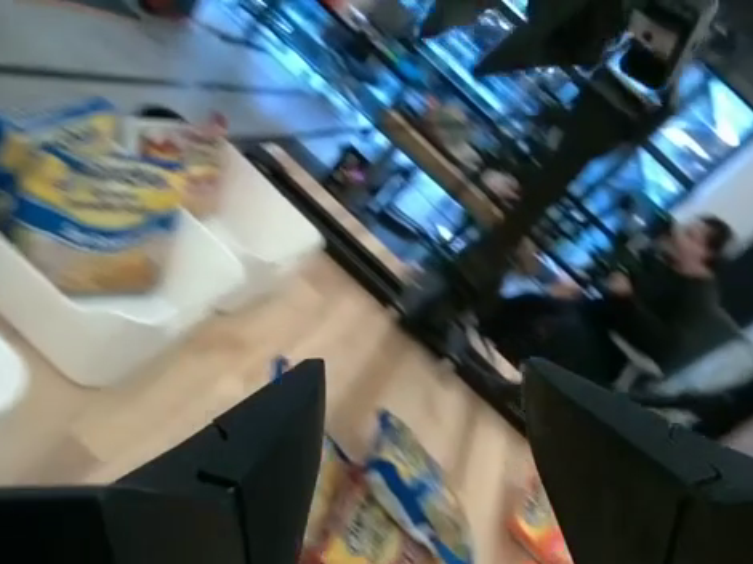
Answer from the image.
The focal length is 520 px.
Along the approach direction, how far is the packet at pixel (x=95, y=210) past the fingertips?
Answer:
Around 10.8 inches
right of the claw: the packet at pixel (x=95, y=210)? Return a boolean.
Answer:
False
